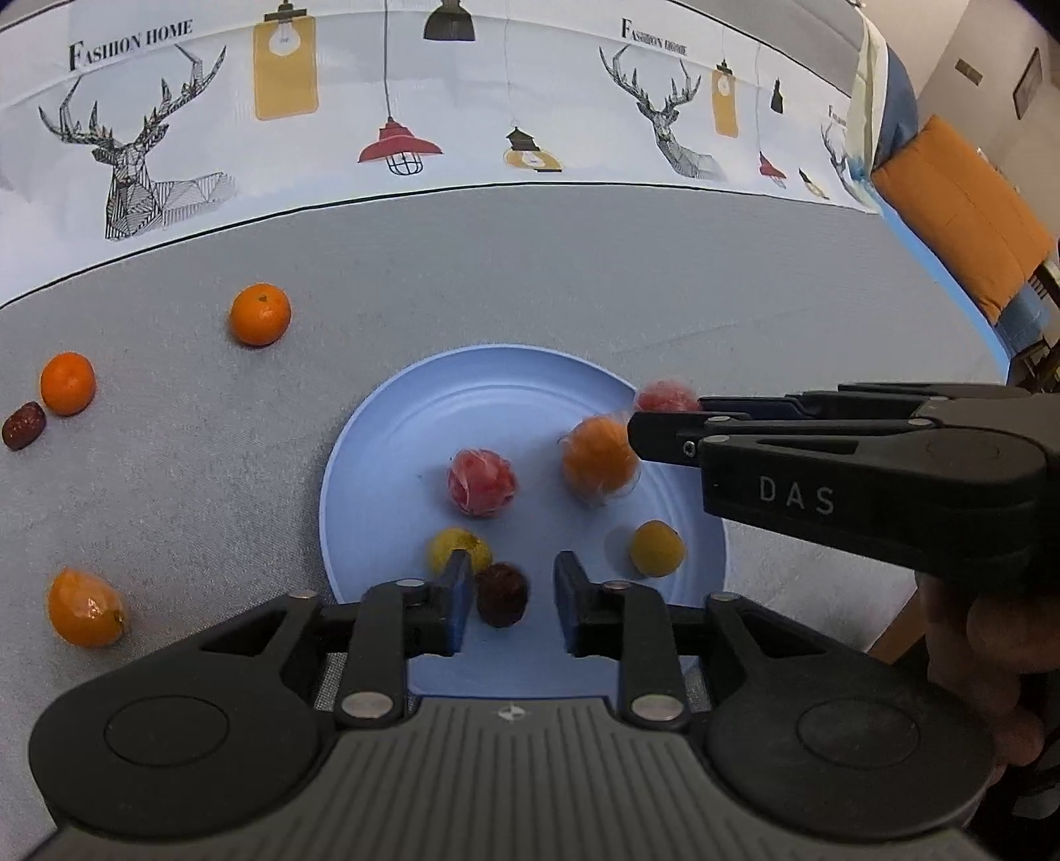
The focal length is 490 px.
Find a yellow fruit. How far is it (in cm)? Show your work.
Pixel: (656, 548)
Edges: (636, 569), (674, 531)
Apparent span = sqrt((674 - 636)^2 + (569 - 531)^2) = 54 px
True span ≈ 2.7 cm
Distance from the camera = focal length * true span / apparent span = 490 * 2.7 / 54 = 24.5 cm
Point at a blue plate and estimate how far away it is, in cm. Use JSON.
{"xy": [505, 399], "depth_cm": 27.4}
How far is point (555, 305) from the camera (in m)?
0.340
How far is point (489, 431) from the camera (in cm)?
26.3
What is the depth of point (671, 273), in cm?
40.5
